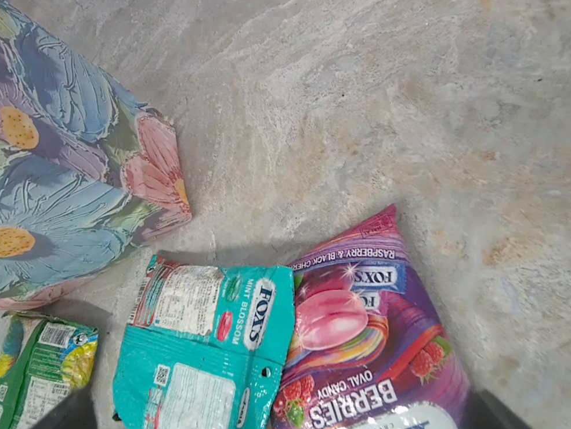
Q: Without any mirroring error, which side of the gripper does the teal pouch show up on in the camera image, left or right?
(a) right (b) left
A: b
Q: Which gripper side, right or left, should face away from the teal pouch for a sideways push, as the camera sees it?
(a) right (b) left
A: a
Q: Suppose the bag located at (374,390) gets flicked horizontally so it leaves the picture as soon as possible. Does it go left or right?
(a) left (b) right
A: b
